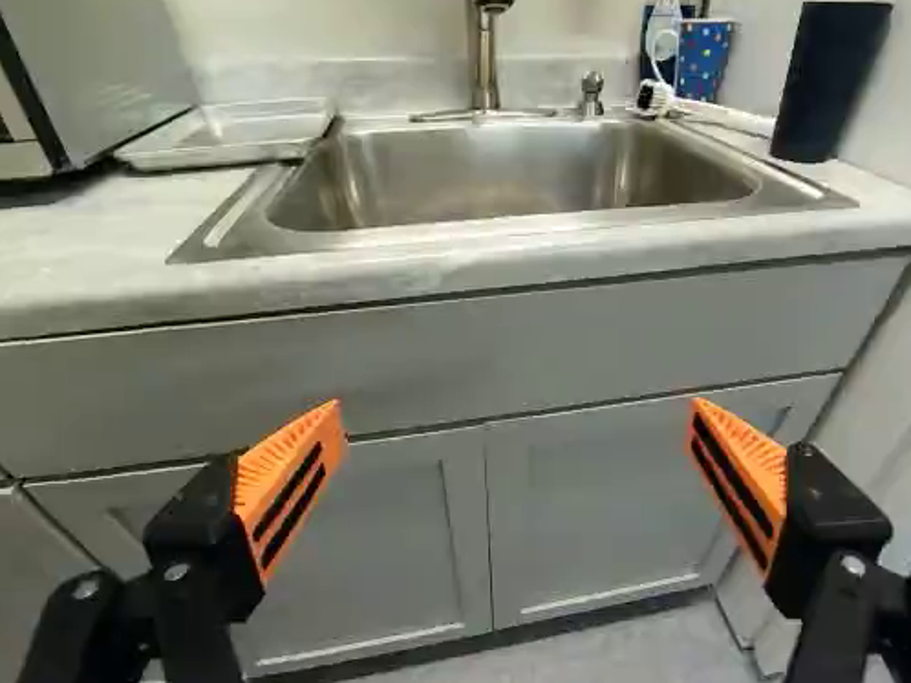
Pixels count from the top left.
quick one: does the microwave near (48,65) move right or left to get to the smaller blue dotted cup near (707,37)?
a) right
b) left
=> a) right
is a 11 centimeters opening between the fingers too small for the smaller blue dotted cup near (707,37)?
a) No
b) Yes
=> a) No
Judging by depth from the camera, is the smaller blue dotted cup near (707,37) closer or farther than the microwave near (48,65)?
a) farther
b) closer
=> a) farther
